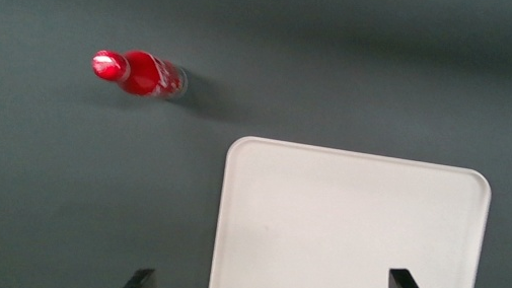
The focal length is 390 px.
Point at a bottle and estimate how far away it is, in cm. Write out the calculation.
Position in the image: (139, 72)
Endpoints: (134, 93), (144, 52)
Apparent span = √((144 − 134)² + (93 − 52)²) = 42 px
Physical span ≈ 4.8 cm
Distance from the camera = focal length × physical span / apparent span = 390 × 4.8 / 42 = 44.6 cm
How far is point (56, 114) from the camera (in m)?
0.551
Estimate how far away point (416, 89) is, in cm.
56.0
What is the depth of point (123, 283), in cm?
56.4
